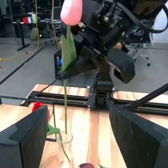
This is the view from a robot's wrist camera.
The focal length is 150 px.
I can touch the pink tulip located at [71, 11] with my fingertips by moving 0 centimetres to the left, 8 centimetres up and 15 centimetres forward.
